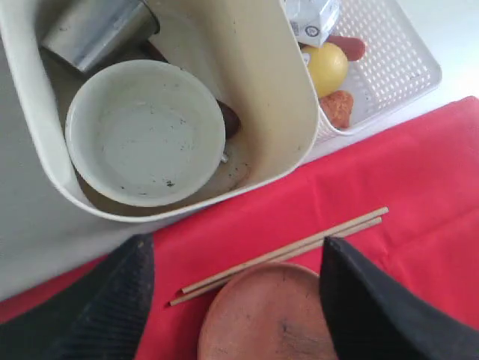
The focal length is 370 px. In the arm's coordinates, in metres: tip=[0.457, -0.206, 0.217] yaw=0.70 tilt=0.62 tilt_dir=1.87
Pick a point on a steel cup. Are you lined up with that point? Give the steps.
Steel cup: at (98, 31)
Going straight down, the gripper lands at: (170, 248)
Offset right in the picture: about -0.072 m
Offset up in the picture: about 0.177 m
Picture right, in the arm's axes = (cos(yaw), sin(yaw)) = (cos(0.70), sin(0.70)) = (0.765, 0.644)
Picture up, in the arm's axes = (-sin(yaw), cos(yaw)) = (-0.644, 0.765)
Move = offset right * picture right + offset up * picture up = -0.072 * (0.765, 0.644) + 0.177 * (-0.644, 0.765) = (-0.169, 0.089) m
Goal = tip + move = (0.457, -0.206) + (-0.169, 0.089) = (0.288, -0.117) m
Distance to move = sqrt((-0.169)^2 + 0.089^2) = 0.191 m
Lined up (within 0.02 m)? 0.191 >= 0.02, so no
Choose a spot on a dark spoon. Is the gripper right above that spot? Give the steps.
Dark spoon: at (230, 121)
Going straight down, the gripper lands at: (170, 248)
Offset right in the picture: about 0.053 m
Offset up in the picture: about 0.124 m
Picture right, in the arm's axes = (cos(yaw), sin(yaw)) = (cos(0.70), sin(0.70)) = (0.765, 0.644)
Picture up, in the arm's axes = (-sin(yaw), cos(yaw)) = (-0.644, 0.765)
Move = offset right * picture right + offset up * picture up = 0.053 * (0.765, 0.644) + 0.124 * (-0.644, 0.765) = (-0.039, 0.129) m
Goal = tip + move = (0.457, -0.206) + (-0.039, 0.129) = (0.418, -0.077) m
Distance to move = sqrt((-0.039)^2 + 0.129^2) = 0.135 m
Lined up (within 0.02 m)? 0.135 >= 0.02, so no
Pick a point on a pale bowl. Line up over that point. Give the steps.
Pale bowl: at (146, 131)
Going straight down, the gripper lands at: (170, 248)
Offset right in the picture: about -0.028 m
Offset up in the picture: about 0.108 m
Picture right, in the arm's axes = (cos(yaw), sin(yaw)) = (cos(0.70), sin(0.70)) = (0.765, 0.644)
Picture up, in the arm's axes = (-sin(yaw), cos(yaw)) = (-0.644, 0.765)
Move = offset right * picture right + offset up * picture up = -0.028 * (0.765, 0.644) + 0.108 * (-0.644, 0.765) = (-0.091, 0.065) m
Goal = tip + move = (0.457, -0.206) + (-0.091, 0.065) = (0.366, -0.141) m
Distance to move = sqrt((-0.091)^2 + 0.065^2) = 0.112 m
Lined up to begin with (within 0.02 m)? 0.112 >= 0.02, so no
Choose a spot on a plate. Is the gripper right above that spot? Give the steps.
Plate: at (269, 319)
Going straight down, the gripper lands at: (170, 248)
Offset right in the picture: about 0.096 m
Offset up in the picture: about -0.065 m
Picture right, in the arm's axes = (cos(yaw), sin(yaw)) = (cos(0.70), sin(0.70)) = (0.765, 0.644)
Picture up, in the arm's axes = (-sin(yaw), cos(yaw)) = (-0.644, 0.765)
Move = offset right * picture right + offset up * picture up = 0.096 * (0.765, 0.644) + (-0.065) * (-0.644, 0.765) = (0.115, 0.012) m
Goal = tip + move = (0.457, -0.206) + (0.115, 0.012) = (0.572, -0.194) m
Distance to move = sqrt(0.115^2 + 0.012^2) = 0.116 m
Lined up (within 0.02 m)? 0.116 >= 0.02, so no
